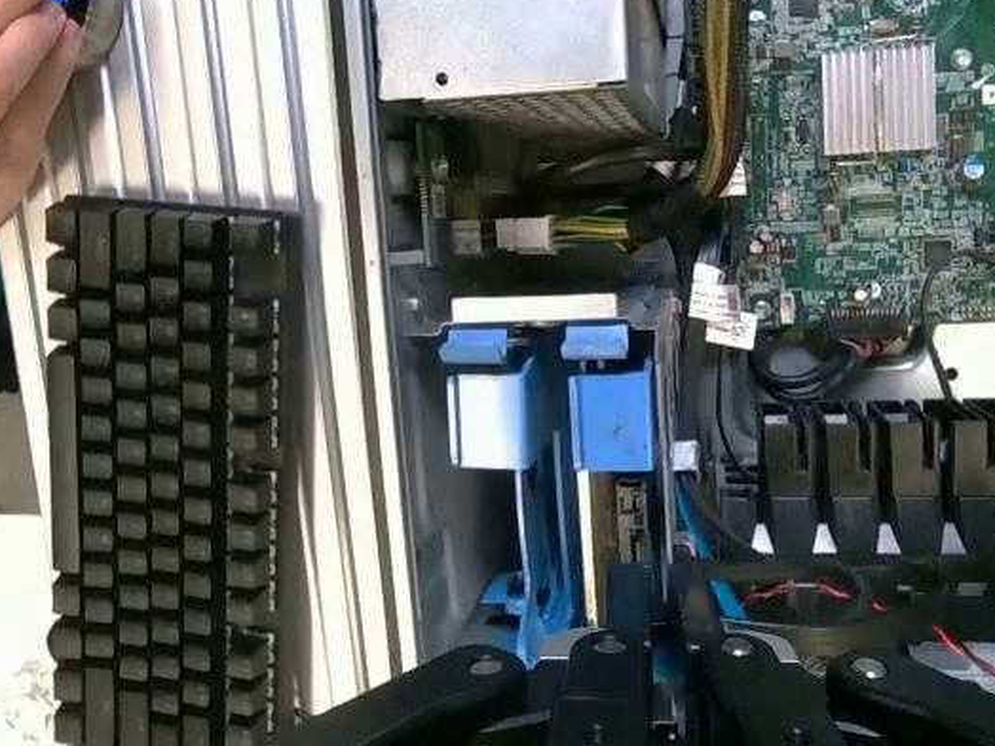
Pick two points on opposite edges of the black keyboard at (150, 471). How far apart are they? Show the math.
Real size ≈ 11.7 cm
Opposite edges: (52, 471), (278, 471)
Size in the image = 278 − 52 = 226 px
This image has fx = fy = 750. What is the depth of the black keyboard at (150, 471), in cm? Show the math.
Depth = focal length × real size ÷ size in the image = 750 × 11.7 ÷ 226 = 38.8 cm
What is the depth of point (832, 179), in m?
0.306
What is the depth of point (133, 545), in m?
0.367
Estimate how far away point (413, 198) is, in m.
0.204
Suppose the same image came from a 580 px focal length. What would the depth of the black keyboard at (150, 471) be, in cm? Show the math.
Depth = focal length × real size ÷ size in the image = 580 × 11.7 ÷ 226 = 30.0 cm
